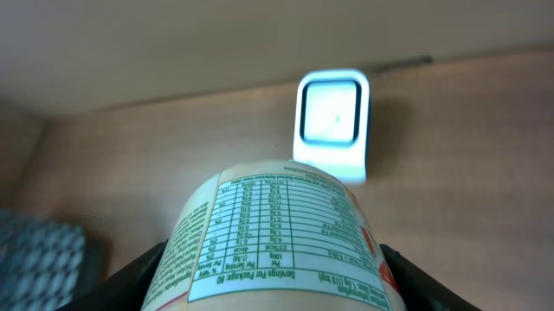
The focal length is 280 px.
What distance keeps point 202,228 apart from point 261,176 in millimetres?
24

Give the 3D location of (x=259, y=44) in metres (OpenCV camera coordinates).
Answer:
(-0.021, -0.155, 0.394)

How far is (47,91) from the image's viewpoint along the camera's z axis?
0.599 metres

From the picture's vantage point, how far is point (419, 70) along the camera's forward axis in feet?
1.303

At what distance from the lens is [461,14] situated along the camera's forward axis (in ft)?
1.030

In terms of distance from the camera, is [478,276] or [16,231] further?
[16,231]

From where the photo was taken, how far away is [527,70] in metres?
0.345

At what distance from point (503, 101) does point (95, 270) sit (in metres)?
0.673

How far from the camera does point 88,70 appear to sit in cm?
50.6

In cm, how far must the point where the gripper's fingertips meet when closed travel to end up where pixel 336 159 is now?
25.2

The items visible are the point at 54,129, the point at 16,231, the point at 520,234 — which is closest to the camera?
the point at 520,234

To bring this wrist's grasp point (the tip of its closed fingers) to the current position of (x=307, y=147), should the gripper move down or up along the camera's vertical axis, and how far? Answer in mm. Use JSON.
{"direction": "up", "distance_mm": 44}

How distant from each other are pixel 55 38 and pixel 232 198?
51.1cm

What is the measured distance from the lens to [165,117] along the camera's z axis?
0.565m

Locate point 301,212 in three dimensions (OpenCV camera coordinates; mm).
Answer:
(7, 15, 74)

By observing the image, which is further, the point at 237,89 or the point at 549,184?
the point at 237,89

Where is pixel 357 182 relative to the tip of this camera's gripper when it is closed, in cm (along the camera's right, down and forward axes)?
(11.1, 0.3, 27.8)

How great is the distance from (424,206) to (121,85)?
559 mm

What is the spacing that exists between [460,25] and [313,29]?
6.76 inches

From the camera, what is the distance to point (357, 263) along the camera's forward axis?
0.216ft

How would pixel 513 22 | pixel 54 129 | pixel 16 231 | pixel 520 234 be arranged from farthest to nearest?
pixel 54 129
pixel 16 231
pixel 513 22
pixel 520 234

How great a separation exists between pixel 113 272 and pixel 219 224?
1.685 ft

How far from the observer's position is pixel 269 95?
1.583 ft

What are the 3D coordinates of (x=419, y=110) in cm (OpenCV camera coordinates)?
(19.6, -6.0, 37.8)

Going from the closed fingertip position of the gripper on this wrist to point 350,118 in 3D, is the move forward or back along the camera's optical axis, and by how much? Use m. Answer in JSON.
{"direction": "forward", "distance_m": 0.236}

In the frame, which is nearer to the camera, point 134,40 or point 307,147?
point 307,147

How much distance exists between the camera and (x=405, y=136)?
372 mm
